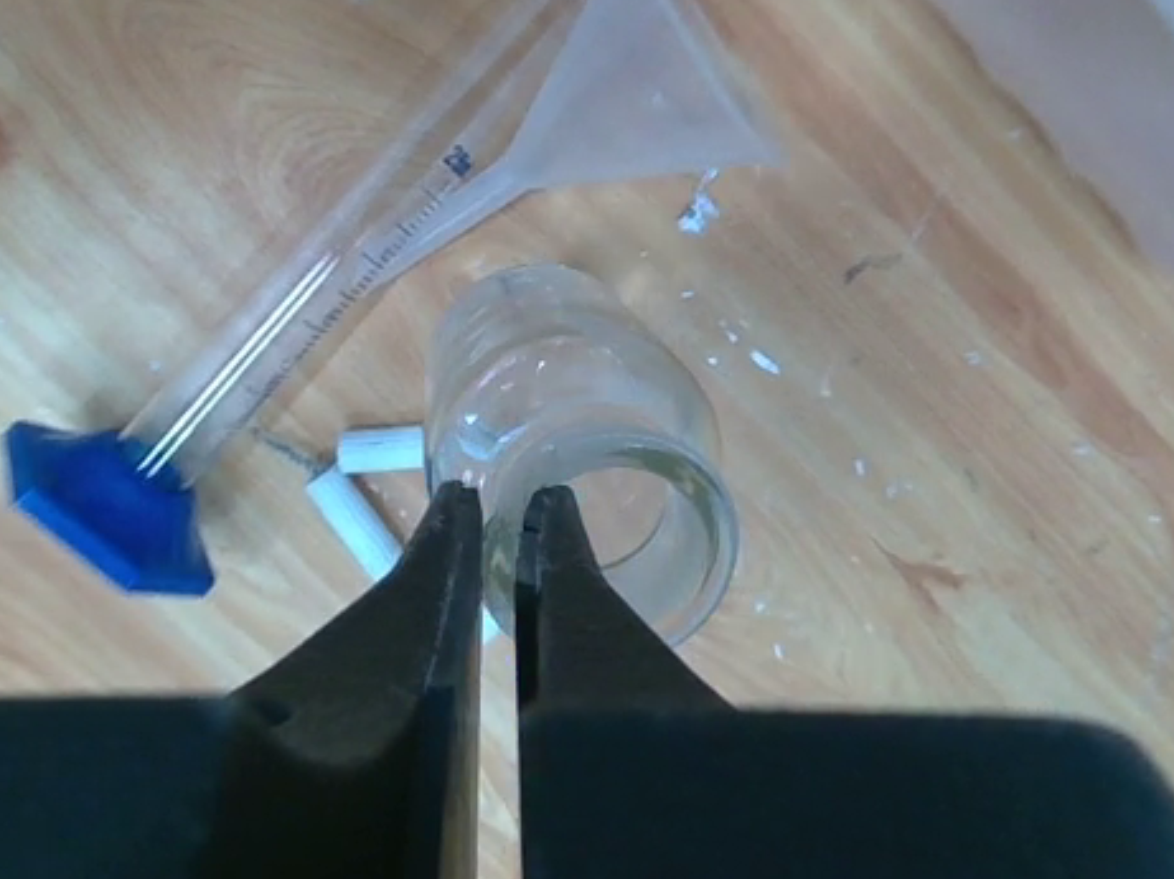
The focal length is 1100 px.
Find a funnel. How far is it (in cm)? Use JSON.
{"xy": [608, 67], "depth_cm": 25.9}
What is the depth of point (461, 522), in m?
0.123
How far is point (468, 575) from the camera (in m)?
0.107
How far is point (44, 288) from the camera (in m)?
0.267
